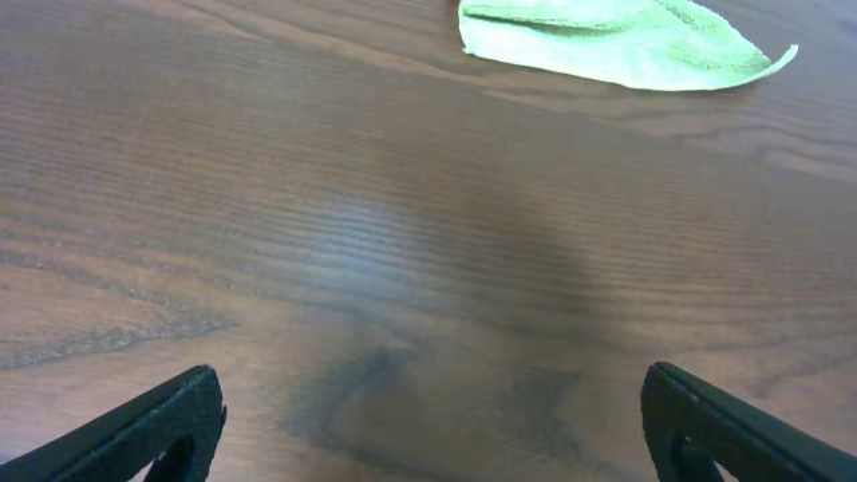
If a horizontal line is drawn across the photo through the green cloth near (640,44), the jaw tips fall below it.
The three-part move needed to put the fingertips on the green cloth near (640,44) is 17 centimetres to the right, 7 centimetres up and 30 centimetres forward.
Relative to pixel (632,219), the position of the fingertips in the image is lower.
